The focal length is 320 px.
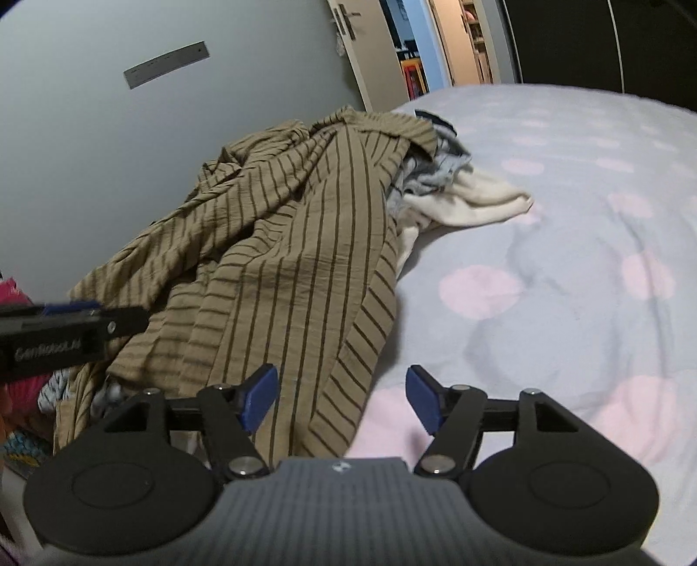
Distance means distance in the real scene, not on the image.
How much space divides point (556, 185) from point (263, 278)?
374 millimetres

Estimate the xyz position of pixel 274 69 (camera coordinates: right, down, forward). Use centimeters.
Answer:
(-36.1, -112.4, 135.6)

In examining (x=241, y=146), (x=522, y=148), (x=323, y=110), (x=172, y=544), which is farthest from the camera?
(x=323, y=110)

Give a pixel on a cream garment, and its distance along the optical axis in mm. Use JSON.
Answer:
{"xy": [475, 196], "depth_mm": 327}

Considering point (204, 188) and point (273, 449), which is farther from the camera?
point (204, 188)

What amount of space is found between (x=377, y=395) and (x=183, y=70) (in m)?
1.502

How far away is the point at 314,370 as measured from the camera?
19.5cm

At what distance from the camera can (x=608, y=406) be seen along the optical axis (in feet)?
0.476

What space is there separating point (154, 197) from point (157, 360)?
4.108 feet

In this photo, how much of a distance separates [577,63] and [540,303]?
218.5 centimetres

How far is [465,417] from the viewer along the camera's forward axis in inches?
2.93

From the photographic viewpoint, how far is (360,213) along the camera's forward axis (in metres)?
0.232

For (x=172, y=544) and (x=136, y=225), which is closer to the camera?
(x=172, y=544)

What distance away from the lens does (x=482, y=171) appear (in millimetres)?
365

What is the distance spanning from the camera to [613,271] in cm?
21.7

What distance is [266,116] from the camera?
1422 mm

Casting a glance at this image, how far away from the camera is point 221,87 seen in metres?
1.206

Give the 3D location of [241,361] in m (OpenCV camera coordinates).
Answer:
(-0.064, 0.044, 0.194)
